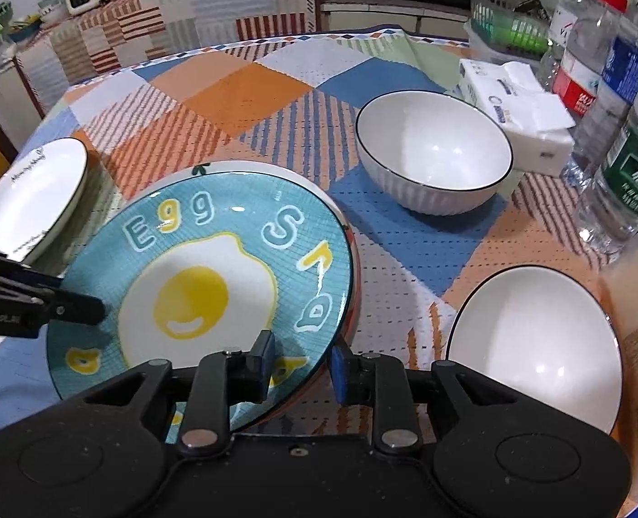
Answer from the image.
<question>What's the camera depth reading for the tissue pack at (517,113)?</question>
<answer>Depth: 25.3 centimeters.</answer>
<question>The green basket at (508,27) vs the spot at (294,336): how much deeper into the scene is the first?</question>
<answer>I'd say 13.0 centimeters.</answer>
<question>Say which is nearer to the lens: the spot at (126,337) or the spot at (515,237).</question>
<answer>The spot at (126,337) sits closer.</answer>
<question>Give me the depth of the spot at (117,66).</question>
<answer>I'd estimate 104.5 centimeters.</answer>
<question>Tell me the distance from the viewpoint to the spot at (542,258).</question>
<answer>Depth: 23.3 centimeters.</answer>
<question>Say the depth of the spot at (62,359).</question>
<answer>15.1 centimeters or so.</answer>
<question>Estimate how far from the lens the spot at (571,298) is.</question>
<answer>15.9 centimeters or so.</answer>
